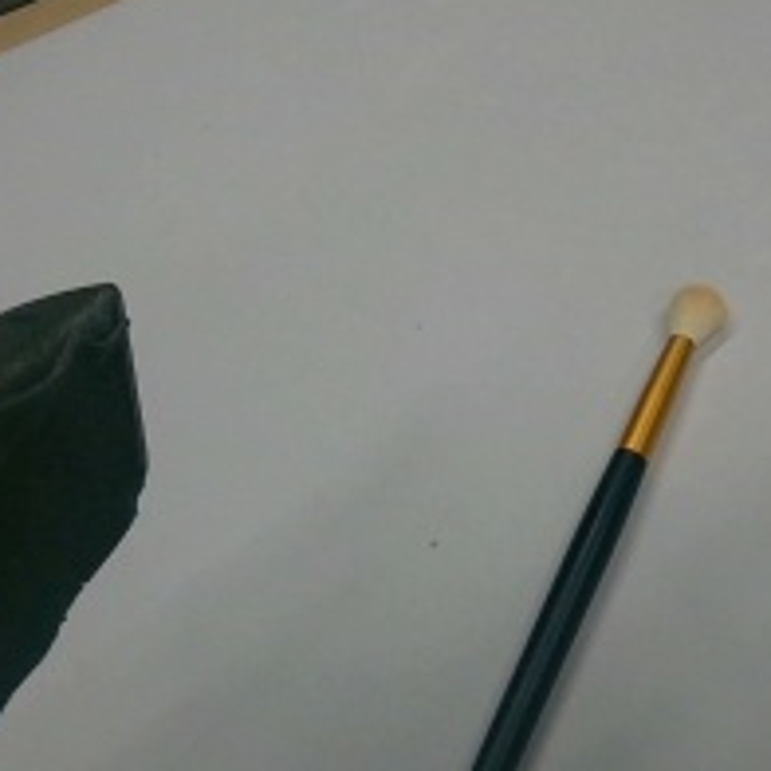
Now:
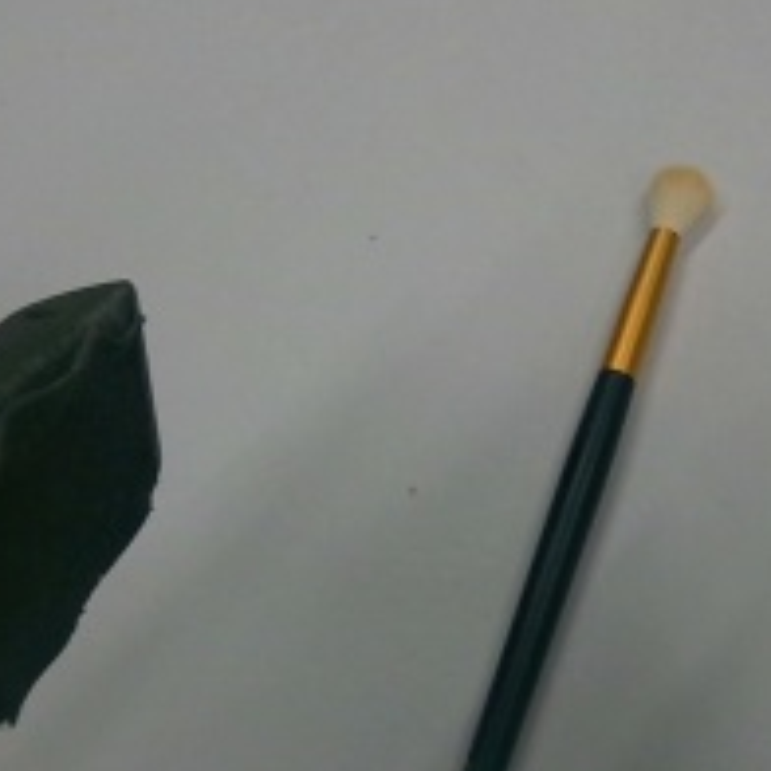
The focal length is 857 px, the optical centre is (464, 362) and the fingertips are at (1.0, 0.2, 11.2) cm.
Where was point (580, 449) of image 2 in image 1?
[591, 518]
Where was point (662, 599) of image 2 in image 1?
[663, 659]
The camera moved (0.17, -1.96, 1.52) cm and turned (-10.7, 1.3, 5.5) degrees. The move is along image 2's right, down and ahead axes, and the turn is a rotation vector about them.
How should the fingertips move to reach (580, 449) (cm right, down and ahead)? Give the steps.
Same point in image 1: (591, 518)
Lens distortion: small
Corrected for the turn = (591, 518) rotated by (10.7, -1.3, -5.5) degrees = (576, 345)
Disparity in y = 345 - 449 = -104 px
Pixels from centre = 345 - 362 = -17 px
Depth = (focal length · move down - pixels from centre · move ahead) / disparity = (857 · (-1.96) - (-17) · 1.52) / (-104) = (-1679.72 - (-25.84)) / (-104) = -1653.88 / (-104) = 15.9 cm
Right of the camera = (x - centre x) · depth / focal length = (580 - 464) · 15.9 / 857 = 2.2 cm
Down from the camera = (y - centre y) · depth / focal length = (449 - 362) · 15.9 / 857 = 1.6 cm
Offset = (right, down, depth) - fingertips = (2.2, 1.6, 15.9) - (1.0, 0.2, 11.2) = (1.2, 1.4, 4.7) cm
Between the fingers? no
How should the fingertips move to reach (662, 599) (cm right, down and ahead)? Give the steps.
Same point in image 1: (663, 659)
Lens distortion: small
Corrected for the turn = (663, 659) rotated by (10.7, -1.3, -5.5) degrees = (653, 470)
Disparity in y = 470 - 599 = -129 px
Pixels from centre = 470 - 362 = 108 px
Depth = (focal length · move down - pixels from centre · move ahead) / disparity = (857 · (-1.96) - 108 · 1.52) / (-129) = (-1679.72 - 164.16) / (-129) = -1843.88 / (-129) = 14.3 cm
Right of the camera = (x - centre x) · depth / focal length = (662 - 464) · 14.3 / 857 = 3.3 cm
Down from the camera = (y - centre y) · depth / focal length = (599 - 362) · 14.3 / 857 = 4.0 cm
Offset = (right, down, depth) - fingertips = (3.3, 4.0, 14.3) - (1.0, 0.2, 11.2) = (2.3, 3.8, 3.1) cm
Between the fingers? no
